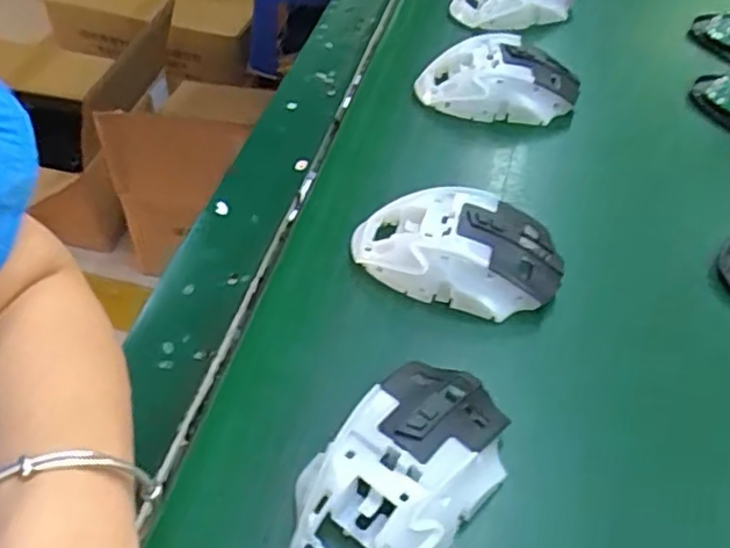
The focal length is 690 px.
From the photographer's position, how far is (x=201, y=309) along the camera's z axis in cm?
37.4

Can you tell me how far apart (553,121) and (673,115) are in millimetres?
102

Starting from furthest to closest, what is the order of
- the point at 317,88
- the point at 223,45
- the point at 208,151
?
the point at 223,45, the point at 208,151, the point at 317,88

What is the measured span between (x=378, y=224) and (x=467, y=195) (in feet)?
0.175

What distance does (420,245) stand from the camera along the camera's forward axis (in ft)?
1.229

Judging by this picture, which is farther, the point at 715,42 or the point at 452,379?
the point at 715,42

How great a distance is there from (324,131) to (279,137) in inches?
1.22

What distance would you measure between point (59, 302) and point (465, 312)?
203 mm

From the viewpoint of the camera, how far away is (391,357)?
36.1 cm

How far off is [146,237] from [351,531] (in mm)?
1014

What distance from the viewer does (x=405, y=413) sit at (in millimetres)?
297

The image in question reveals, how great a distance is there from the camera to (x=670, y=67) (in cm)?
55.3

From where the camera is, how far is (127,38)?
1482 millimetres

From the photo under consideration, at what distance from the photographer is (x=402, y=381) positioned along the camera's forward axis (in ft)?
1.054

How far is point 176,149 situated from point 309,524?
0.925 meters

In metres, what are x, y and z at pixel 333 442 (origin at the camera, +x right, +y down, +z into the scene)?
(-0.013, 0.071, 0.292)

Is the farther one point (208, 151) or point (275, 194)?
point (208, 151)

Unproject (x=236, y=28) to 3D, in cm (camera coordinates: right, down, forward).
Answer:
(-26.3, -50.2, 141.9)

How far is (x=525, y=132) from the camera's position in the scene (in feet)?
1.605

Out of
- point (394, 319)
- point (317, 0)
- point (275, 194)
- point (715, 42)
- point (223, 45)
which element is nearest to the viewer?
point (394, 319)

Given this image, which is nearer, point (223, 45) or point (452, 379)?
point (452, 379)

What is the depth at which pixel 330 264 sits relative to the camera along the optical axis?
1.347ft

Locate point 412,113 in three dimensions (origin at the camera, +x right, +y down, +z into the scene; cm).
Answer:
(3.4, -11.6, 50.3)
